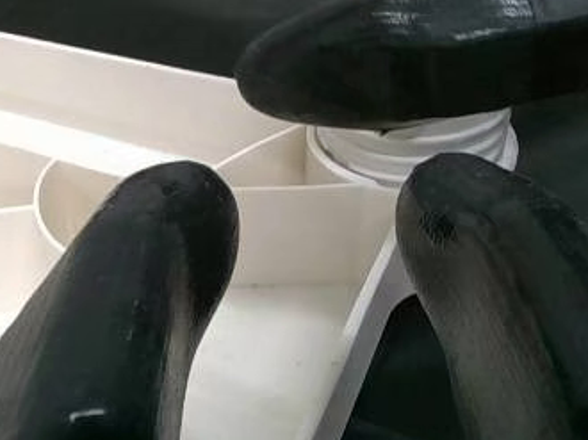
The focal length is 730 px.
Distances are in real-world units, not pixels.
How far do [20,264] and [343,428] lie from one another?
0.089 m

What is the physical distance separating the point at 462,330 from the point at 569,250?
17 mm

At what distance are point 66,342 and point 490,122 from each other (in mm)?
132

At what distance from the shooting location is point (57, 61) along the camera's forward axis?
231mm

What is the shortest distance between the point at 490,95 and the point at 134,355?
0.329 ft

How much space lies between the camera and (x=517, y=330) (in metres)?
0.070

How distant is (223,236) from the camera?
9.5cm

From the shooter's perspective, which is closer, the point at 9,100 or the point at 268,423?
the point at 268,423

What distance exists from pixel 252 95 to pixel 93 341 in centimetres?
10.5

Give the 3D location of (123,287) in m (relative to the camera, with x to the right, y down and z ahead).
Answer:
(-0.016, 0.006, 0.067)

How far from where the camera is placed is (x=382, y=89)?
14.0 cm

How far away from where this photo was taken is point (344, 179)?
7.11 inches

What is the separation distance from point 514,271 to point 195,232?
1.41 inches

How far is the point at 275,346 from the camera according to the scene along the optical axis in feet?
0.557

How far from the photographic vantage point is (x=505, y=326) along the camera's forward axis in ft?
0.236

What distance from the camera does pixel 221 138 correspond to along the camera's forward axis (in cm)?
21.7

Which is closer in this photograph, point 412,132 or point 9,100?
point 412,132

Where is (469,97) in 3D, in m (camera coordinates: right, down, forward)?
(0.034, -0.024, 0.140)

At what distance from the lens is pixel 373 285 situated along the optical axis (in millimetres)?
153

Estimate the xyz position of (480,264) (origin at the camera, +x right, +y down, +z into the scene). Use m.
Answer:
(0.019, 0.004, 0.077)
